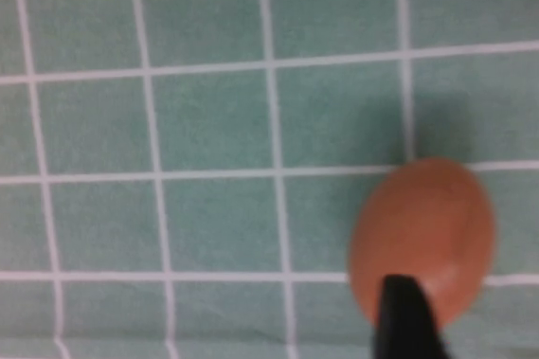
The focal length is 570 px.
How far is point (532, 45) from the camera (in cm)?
21.2
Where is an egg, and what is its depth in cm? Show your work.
Position in the image: (424, 227)
Endpoints: (352, 237), (493, 245)
Size in pixels = sqrt((493 - 352)^2 + (245 - 237)^2) = 141 px
Actual size ≈ 5.0 cm
Distance from the camera = focal length * actual size / size in pixels = 570 * 5.0 / 141 = 20.2 cm
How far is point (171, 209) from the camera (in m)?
0.248
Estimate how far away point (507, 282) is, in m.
0.230
